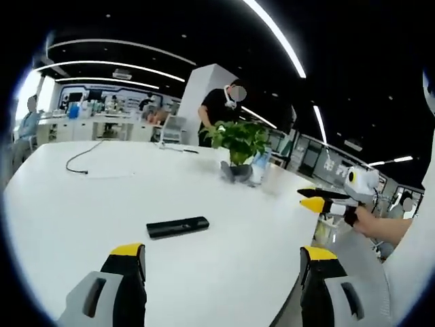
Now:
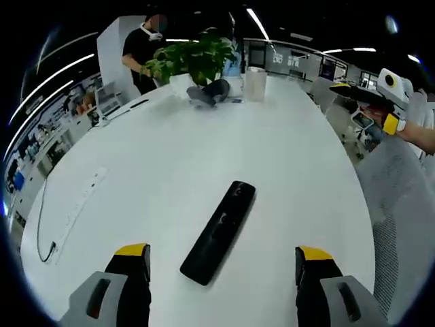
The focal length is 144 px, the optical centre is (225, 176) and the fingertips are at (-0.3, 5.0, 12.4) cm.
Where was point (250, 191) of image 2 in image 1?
[206, 224]
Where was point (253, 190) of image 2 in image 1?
[208, 225]
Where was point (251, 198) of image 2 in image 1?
[203, 227]
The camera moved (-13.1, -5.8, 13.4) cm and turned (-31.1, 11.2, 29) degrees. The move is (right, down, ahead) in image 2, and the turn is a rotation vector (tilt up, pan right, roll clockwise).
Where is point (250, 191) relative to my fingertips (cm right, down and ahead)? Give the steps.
Match in image 1: (206, 224)
Lens distortion: small
Corrected for the turn = (206, 224) rotated by (31.1, -11.2, -29) degrees = (185, 157)
Disparity in x = 185 - 250 = -65 px
Pixels from centre = 185 - 225 = -40 px
Depth = (focal length × move right - pixels from centre × move ahead) / disparity = (144 × (-13.1) - (-40) × 13.4) / (-65) = (-1886.4 - (-536)) / (-65) = -1350.4 / (-65) = 20.8 cm
Right of the camera = (x - centre x) × depth / focal length = (250 - 225) × 20.8 / 144 = 3.6 cm
Down from the camera = (y - centre y) × depth / focal length = (191 - 176) × 20.8 / 144 = 2.2 cm
From the fingertips = (right, down, depth) - fingertips = (3.6, 2.2, 20.8) - (-0.3, 5.0, 12.4) = (3.9, -2.8, 8.4) cm
If I closed now, would that point be between the fingertips? no
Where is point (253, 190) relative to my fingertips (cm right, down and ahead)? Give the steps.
Match in image 1: (208, 225)
Lens distortion: small
Corrected for the turn = (208, 225) rotated by (31.1, -11.2, -29) degrees = (187, 157)
Disparity in x = 187 - 253 = -66 px
Pixels from centre = 187 - 225 = -38 px
Depth = (focal length × move right - pixels from centre × move ahead) / disparity = (144 × (-13.1) - (-38) × 13.4) / (-66) = (-1886.4 - (-509.2)) / (-66) = -1377.2 / (-66) = 20.9 cm
Right of the camera = (x - centre x) × depth / focal length = (253 - 225) × 20.9 / 144 = 4.1 cm
Down from the camera = (y - centre y) × depth / focal length = (190 - 176) × 20.9 / 144 = 2.0 cm
From the fingertips = (right, down, depth) - fingertips = (4.1, 2.0, 20.9) - (-0.3, 5.0, 12.4) = (4.4, -3.0, 8.5) cm
If I closed now, would that point be between the fingertips? no
